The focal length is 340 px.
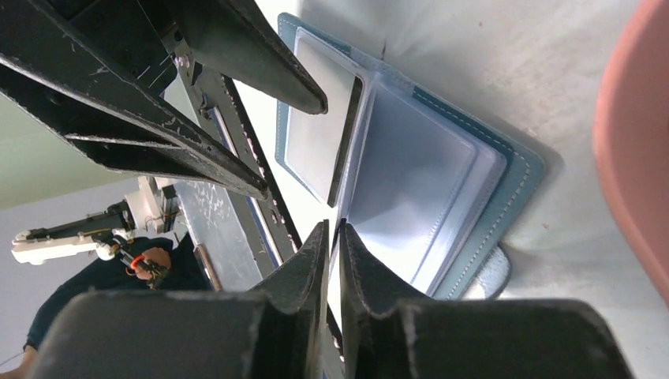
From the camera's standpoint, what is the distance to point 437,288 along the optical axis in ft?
0.544

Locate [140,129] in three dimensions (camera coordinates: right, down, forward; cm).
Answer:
(-7.7, -2.3, 13.2)

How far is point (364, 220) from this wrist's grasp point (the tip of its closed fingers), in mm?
44

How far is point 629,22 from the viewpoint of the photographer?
84 millimetres

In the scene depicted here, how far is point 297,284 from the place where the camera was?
3.19 inches

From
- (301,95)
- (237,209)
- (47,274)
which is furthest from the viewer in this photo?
(47,274)

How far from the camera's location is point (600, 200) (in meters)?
0.101

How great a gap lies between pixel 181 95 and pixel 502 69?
0.430 meters

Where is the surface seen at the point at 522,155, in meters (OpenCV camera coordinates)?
(0.063, -0.011, 0.115)

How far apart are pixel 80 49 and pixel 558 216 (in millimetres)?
160

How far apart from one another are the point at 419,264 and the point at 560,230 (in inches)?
2.66

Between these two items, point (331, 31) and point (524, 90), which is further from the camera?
point (331, 31)

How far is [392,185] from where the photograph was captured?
165 mm

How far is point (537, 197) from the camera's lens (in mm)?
117

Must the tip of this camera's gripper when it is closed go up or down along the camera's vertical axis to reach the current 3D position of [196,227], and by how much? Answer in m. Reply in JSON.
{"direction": "down", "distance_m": 0.056}

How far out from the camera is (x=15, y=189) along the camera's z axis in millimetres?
1544

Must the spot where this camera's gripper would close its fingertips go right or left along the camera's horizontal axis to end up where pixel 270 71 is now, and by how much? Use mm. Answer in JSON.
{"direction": "left", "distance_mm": 27}

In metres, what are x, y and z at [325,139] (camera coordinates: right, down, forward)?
(-0.007, -0.029, 0.195)

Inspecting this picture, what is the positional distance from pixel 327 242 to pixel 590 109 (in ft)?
0.292

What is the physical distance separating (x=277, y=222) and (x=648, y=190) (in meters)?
0.281

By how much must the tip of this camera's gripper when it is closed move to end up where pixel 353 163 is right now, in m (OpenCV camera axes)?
(0.010, -0.031, 0.033)

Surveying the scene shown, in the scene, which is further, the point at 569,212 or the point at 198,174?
the point at 198,174

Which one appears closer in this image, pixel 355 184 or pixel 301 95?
pixel 301 95

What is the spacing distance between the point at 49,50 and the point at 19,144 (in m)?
1.726

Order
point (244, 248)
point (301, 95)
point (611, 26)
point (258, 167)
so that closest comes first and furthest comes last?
1. point (611, 26)
2. point (301, 95)
3. point (258, 167)
4. point (244, 248)

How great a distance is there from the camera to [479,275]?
0.146 m

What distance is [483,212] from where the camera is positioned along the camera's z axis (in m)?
0.133
